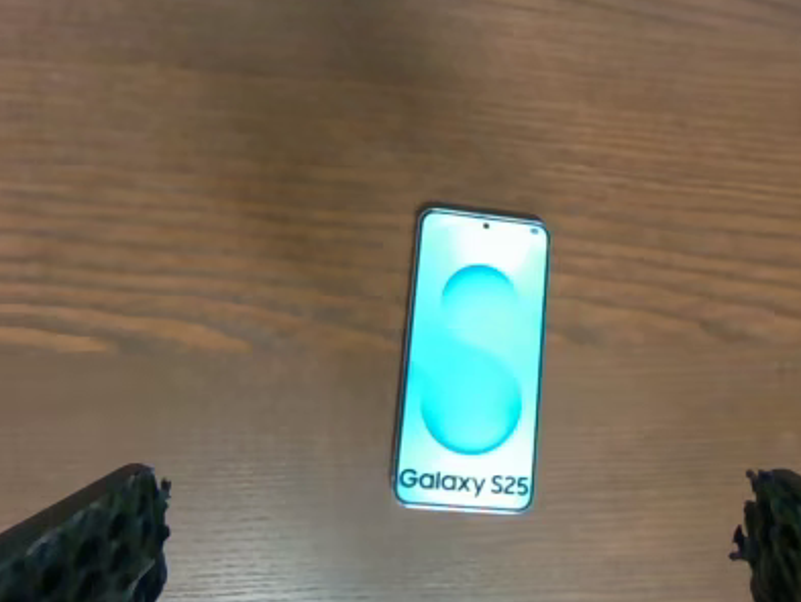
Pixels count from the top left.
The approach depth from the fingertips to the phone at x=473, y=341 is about 8.3 in.
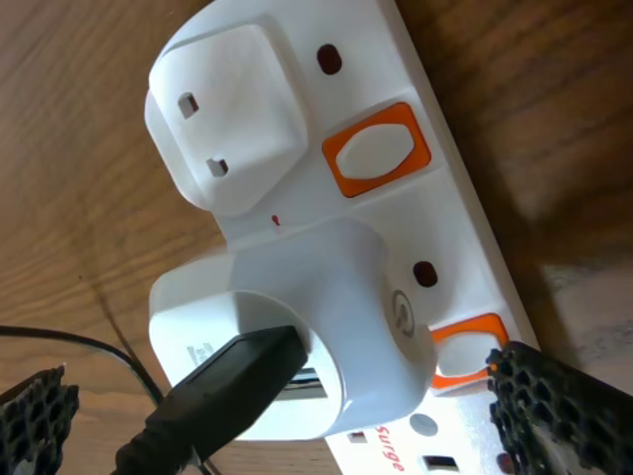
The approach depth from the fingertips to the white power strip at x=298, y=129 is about 1.3 in.
